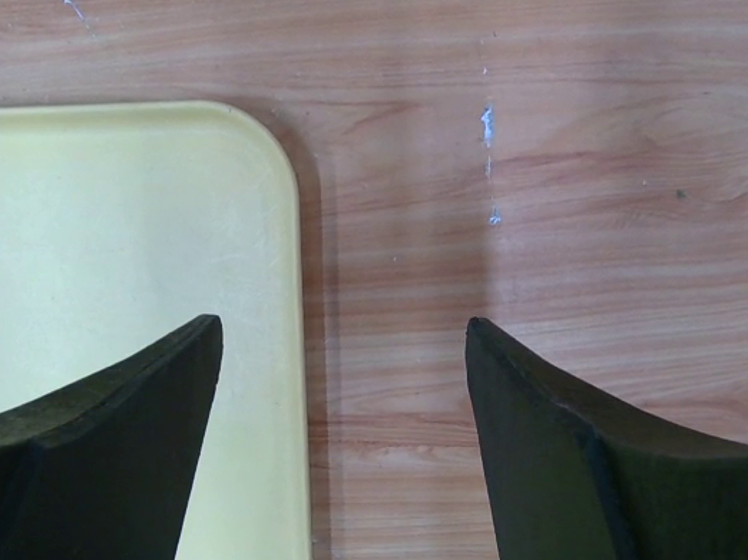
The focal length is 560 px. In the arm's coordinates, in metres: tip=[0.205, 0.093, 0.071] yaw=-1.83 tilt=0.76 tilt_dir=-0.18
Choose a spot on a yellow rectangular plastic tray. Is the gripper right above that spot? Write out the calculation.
Yellow rectangular plastic tray: pixel (80, 228)
Going straight down, the gripper lands at: (360, 294)
Error right in the picture ~ -0.107 m
Error up in the picture ~ 0.024 m
Picture right, in the arm's axes = (cos(yaw), sin(yaw)) = (cos(-1.83), sin(-1.83)) = (-0.256, -0.967)
Picture up, in the arm's axes = (-sin(yaw), cos(yaw)) = (0.967, -0.256)
Move = error right * picture right + error up * picture up = -0.107 * (-0.256, -0.967) + 0.024 * (0.967, -0.256) = (0.051, 0.097) m
New position = tip + move = (0.205, 0.093) + (0.051, 0.097) = (0.256, 0.190) m
Distance to move = sqrt(0.051**2 + 0.097**2) = 0.110 m
Lined up (within 0.02 m)? 0.110 >= 0.02, so no
